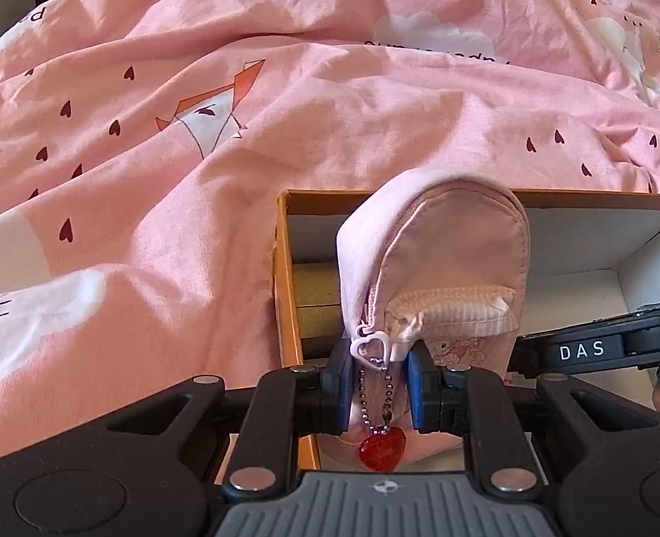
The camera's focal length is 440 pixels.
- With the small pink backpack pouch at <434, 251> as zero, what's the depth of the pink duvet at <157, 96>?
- roughly 19.0 cm
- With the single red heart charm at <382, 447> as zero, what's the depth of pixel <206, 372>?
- roughly 10.4 cm
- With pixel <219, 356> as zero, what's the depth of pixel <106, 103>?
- roughly 6.7 cm
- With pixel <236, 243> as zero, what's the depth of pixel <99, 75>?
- roughly 4.5 cm
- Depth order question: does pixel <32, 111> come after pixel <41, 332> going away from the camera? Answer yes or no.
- yes
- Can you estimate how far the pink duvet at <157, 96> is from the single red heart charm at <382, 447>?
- roughly 32.0 cm
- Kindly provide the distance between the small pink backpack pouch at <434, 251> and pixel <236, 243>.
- roughly 16.8 cm
